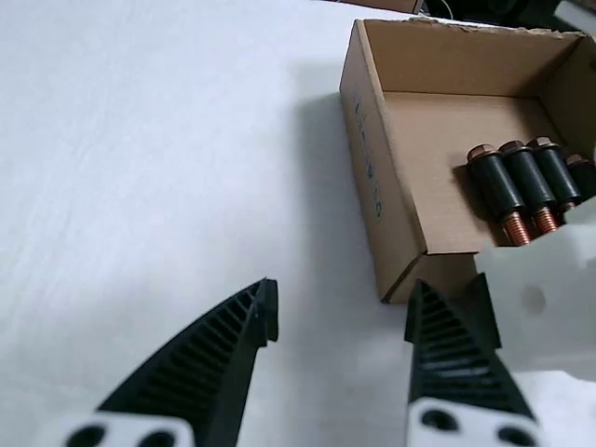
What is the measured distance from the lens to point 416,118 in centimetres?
26.7

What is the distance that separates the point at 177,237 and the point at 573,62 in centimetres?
25.8

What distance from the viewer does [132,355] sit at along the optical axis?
174 millimetres

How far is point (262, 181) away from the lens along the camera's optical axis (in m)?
0.227

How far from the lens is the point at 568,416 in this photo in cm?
18.6

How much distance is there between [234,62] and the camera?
27.0 centimetres

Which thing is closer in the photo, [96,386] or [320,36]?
[96,386]

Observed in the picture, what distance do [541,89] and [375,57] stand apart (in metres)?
0.122

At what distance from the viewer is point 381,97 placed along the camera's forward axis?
0.202m

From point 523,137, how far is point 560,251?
0.635ft

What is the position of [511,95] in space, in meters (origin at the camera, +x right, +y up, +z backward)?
(0.147, 0.082, -0.283)

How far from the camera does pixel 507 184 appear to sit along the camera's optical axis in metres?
0.225

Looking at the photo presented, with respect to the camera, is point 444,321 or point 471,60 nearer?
point 444,321

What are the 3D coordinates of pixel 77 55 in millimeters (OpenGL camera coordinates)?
(-127, 97, -253)

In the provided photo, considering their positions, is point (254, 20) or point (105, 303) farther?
point (254, 20)

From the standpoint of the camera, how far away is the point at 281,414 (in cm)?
17.0

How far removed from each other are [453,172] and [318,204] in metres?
0.086

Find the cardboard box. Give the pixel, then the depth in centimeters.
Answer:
[372, 168], 20.6 centimeters
